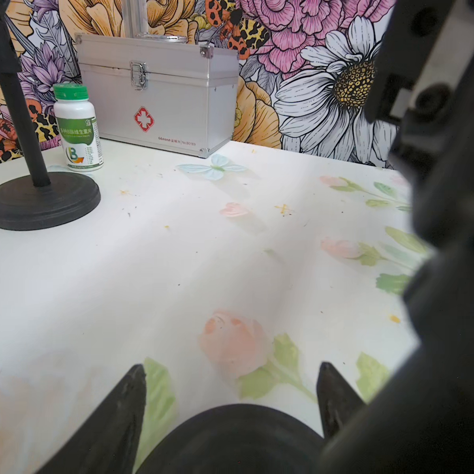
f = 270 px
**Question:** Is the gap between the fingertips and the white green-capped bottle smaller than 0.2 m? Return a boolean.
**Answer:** false

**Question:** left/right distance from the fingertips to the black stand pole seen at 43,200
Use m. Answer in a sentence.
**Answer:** Centering the tool tip on the black stand pole seen at 43,200 calls for a sideways translation of 0.209 m to the left.

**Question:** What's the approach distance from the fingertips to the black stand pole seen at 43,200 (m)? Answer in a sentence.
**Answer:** Only counting the approach direction, the black stand pole seen at 43,200 is forward of the fingertip plane by 0.211 m.

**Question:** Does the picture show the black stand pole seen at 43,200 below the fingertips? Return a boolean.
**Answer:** False.

